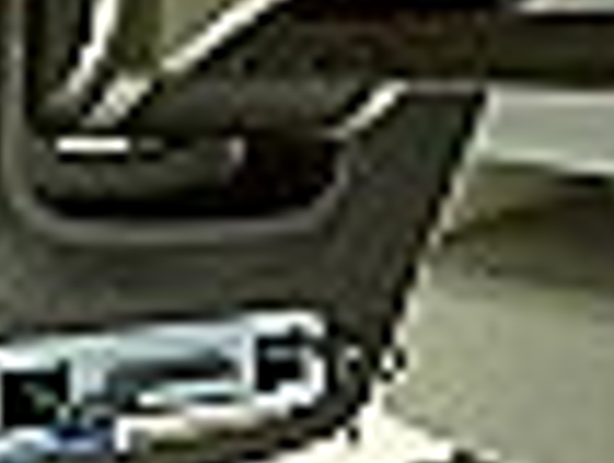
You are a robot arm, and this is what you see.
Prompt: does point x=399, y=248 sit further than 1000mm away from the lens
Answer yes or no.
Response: no

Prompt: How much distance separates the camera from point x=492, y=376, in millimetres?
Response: 1152mm.

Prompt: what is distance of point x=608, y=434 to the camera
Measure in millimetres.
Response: I'd say 1058mm.

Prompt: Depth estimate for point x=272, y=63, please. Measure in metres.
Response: I'd say 0.389m.

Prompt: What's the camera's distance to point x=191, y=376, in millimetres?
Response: I'd say 552mm.

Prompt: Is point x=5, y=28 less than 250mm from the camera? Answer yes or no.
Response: no

